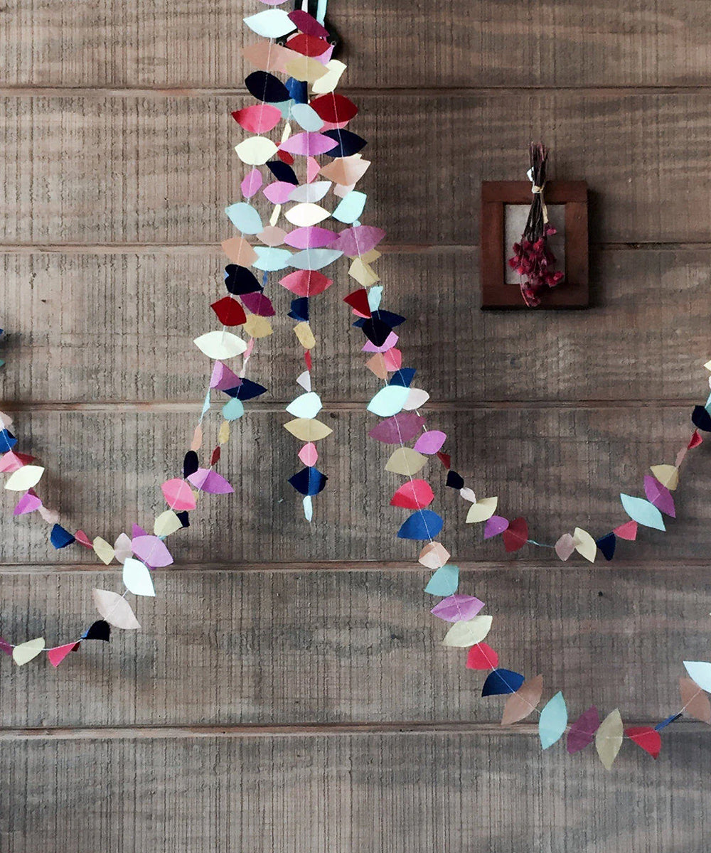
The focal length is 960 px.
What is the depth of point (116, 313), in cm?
114.6
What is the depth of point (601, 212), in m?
1.15
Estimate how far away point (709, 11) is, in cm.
115.5
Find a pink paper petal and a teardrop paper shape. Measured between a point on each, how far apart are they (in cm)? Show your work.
Pink paper petal: at (458, 608), depth ≈ 103.8 cm
Teardrop paper shape: at (609, 738), depth ≈ 104.7 cm
Gap in the image plane ≈ 21.9 cm
Depth gap = 104.7 − 103.8 = 0.9 cm
Straight-line distance = √(gap in the image plane² + depth gap²) = √(21.9² + 0.9²) = 21.9 cm
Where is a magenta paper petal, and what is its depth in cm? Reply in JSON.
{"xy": [308, 144], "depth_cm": 100.2}
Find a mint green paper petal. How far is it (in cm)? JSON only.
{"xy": [552, 721], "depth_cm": 102.2}
